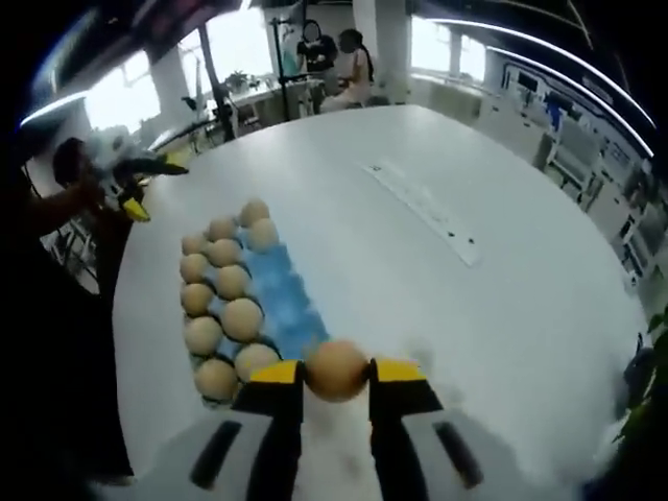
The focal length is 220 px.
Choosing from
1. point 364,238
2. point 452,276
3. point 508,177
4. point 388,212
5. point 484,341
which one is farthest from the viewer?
point 508,177

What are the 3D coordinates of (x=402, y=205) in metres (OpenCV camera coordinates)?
(0.107, -0.084, 0.339)

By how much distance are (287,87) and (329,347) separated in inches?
86.95

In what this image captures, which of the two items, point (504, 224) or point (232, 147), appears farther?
point (232, 147)

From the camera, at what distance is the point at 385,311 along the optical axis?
23.2 centimetres

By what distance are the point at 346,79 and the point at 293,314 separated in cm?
244.0

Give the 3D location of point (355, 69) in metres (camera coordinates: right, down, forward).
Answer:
(0.182, -1.802, 1.530)

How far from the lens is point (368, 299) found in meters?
0.24

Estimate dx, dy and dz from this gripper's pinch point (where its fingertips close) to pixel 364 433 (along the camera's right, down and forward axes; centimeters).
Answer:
(1.1, 8.2, 0.1)

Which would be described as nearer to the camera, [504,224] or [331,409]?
[331,409]

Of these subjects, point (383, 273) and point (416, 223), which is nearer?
point (383, 273)

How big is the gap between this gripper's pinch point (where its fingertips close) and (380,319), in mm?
105

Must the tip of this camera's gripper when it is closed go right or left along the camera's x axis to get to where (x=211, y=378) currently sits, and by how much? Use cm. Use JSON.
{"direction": "left", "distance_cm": 11.8}

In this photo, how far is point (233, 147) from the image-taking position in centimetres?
58.0

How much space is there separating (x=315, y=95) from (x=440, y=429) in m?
2.64

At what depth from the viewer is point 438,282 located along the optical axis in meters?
0.25

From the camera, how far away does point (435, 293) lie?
0.783 ft

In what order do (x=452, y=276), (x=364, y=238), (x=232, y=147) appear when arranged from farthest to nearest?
(x=232, y=147), (x=364, y=238), (x=452, y=276)

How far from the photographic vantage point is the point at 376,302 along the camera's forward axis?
0.24 m

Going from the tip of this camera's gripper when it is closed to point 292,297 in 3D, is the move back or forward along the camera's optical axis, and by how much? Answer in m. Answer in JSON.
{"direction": "forward", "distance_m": 0.091}

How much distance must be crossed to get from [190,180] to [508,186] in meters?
0.81

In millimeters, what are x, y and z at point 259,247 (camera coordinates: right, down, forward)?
(-90, -11, 247)

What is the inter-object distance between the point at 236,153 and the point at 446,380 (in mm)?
688

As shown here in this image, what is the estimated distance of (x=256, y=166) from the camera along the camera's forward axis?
46.6 cm

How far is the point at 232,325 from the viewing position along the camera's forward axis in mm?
176

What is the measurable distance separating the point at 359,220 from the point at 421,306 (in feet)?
0.51

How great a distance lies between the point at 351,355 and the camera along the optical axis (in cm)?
10.3
